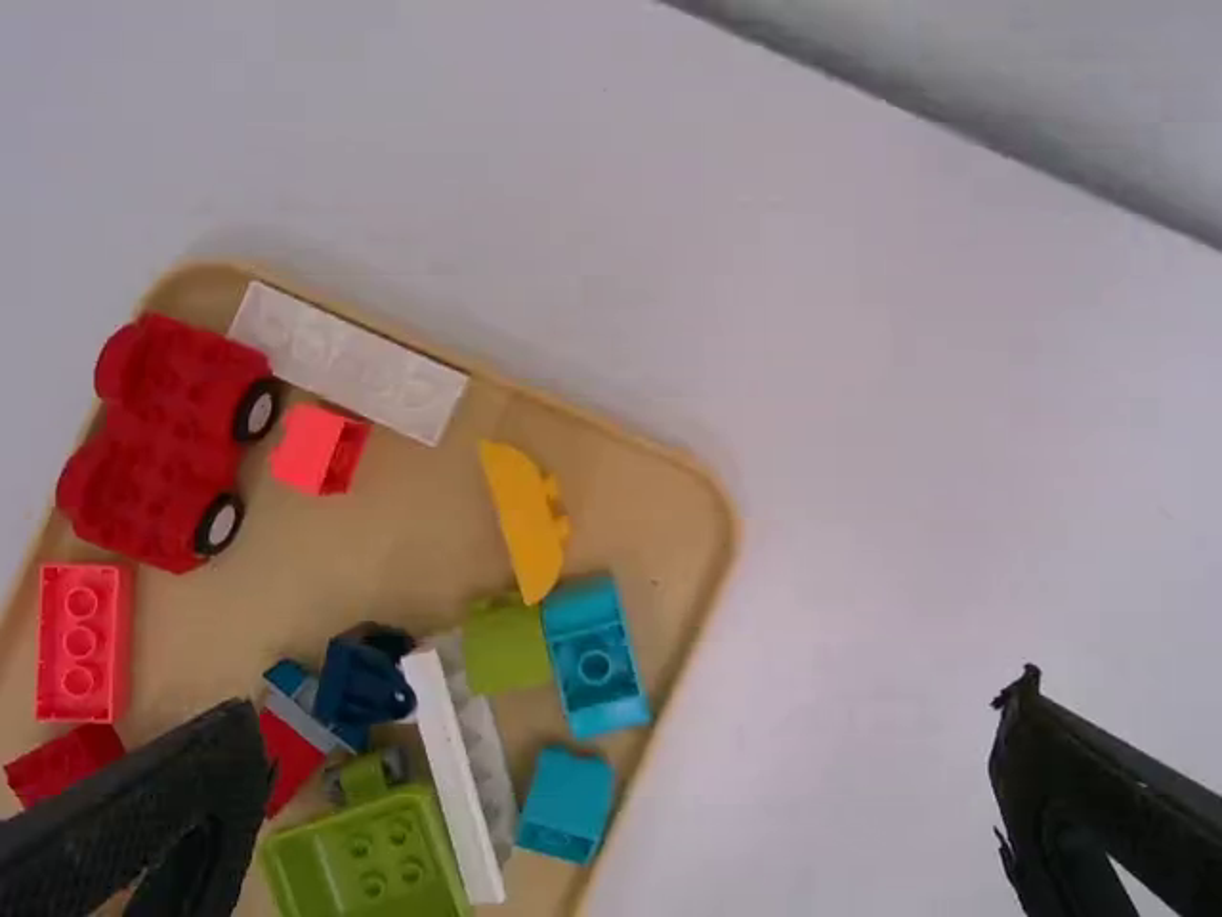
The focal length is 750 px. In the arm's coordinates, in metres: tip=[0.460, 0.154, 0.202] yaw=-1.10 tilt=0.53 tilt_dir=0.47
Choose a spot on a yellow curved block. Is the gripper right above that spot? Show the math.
Yellow curved block: at (526, 518)
Spot straight below the gripper: (629, 584)
Error right in the image ≈ -0.039 m
Error up in the image ≈ 0.028 m
Image right, in the arm's axes = (cos(yaw), sin(yaw)) = (cos(-1.10), sin(-1.10)) = (0.454, -0.891)
Image up, in the arm's axes = (-sin(yaw), cos(yaw)) = (0.891, 0.454)
Move = error right × image right + error up × image up = -0.039 × (0.454, -0.891) + 0.028 × (0.891, 0.454) = (0.007, 0.047) m
New position = tip + move = (0.460, 0.154) + (0.007, 0.047) = (0.467, 0.201) m
Distance to move = √(0.007² + 0.047²) = 0.048 m
Lined up (within 0.02 m)? 0.048 ≥ 0.02, so no
